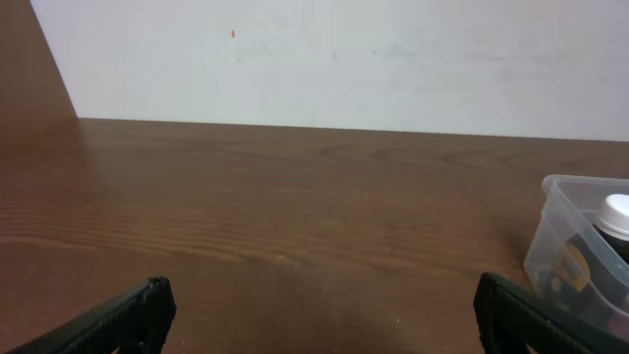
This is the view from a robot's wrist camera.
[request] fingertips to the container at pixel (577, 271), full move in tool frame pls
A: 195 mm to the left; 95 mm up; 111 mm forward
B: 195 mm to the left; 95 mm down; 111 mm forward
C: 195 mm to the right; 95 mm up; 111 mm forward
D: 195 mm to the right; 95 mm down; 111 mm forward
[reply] D
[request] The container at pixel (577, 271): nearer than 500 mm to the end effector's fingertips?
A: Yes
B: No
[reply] A
